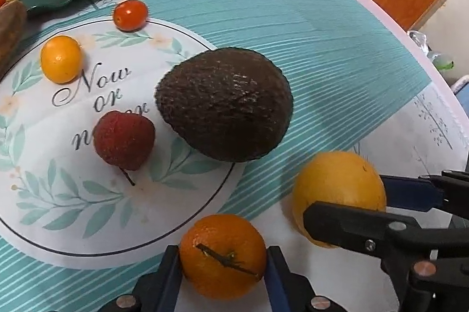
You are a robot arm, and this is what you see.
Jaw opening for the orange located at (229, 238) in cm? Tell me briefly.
About 3.8 cm.
